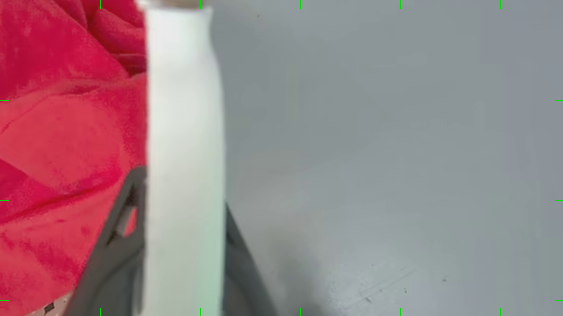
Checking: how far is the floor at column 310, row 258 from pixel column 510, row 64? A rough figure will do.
272 mm

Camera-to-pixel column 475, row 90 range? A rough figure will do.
493 mm

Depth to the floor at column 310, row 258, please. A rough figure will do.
517 mm

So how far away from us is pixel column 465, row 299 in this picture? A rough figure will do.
536 mm

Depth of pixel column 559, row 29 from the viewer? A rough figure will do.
486 mm

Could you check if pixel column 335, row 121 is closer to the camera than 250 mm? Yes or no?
no

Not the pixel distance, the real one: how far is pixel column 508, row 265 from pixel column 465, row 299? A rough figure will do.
54 mm

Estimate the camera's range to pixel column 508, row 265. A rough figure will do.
530 mm

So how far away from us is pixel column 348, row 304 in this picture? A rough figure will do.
533 mm

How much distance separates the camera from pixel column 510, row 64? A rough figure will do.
490 mm

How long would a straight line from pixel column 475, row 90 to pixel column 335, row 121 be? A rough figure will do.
133 mm

